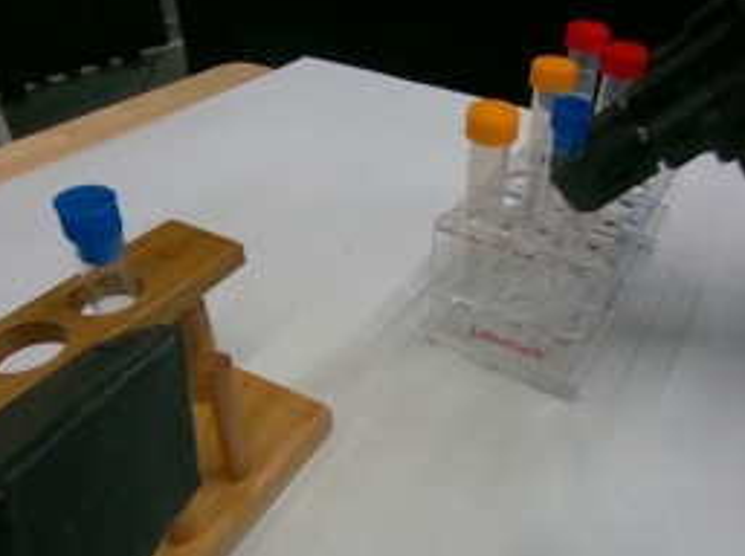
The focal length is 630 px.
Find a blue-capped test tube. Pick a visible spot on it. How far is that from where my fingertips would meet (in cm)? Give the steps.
Where the fingertips would meet: pixel (494, 366), depth ≈ 11.4 cm
Blue-capped test tube: pixel (88, 209), depth ≈ 17.3 cm
Ahead = object depth - fingertip depth = 17.3 - 11.4 = 5.9 cm
Right of the fingertips ≈ -10.7 cm
Down from the fingertips ≈ -3.9 cm
Total distance = √(ahead² + right² + down²) = √(5.9² + (-10.7)² + (-3.9)²) = 12.8 cm
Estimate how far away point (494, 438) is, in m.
0.275
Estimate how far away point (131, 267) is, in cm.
21.3
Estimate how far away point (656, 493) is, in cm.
25.6
